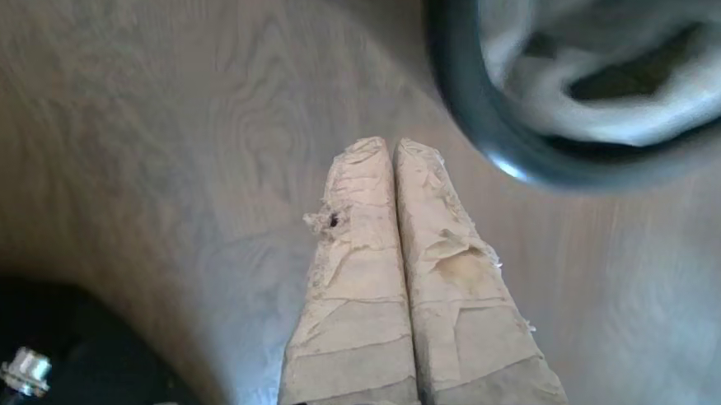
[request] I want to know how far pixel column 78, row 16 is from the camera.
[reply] Roughly 474 mm.
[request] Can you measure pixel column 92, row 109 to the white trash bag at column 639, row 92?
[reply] Around 485 mm, point to point.
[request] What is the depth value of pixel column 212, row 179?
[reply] The depth is 597 mm.
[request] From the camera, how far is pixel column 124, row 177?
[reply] Roughly 568 mm from the viewpoint.
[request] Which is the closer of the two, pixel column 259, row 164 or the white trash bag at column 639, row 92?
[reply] It looks like the white trash bag at column 639, row 92 is nearer.
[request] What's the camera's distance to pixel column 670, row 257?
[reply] Maybe 887 mm.
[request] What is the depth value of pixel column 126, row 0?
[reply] About 477 mm.
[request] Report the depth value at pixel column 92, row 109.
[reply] I'd say 522 mm.
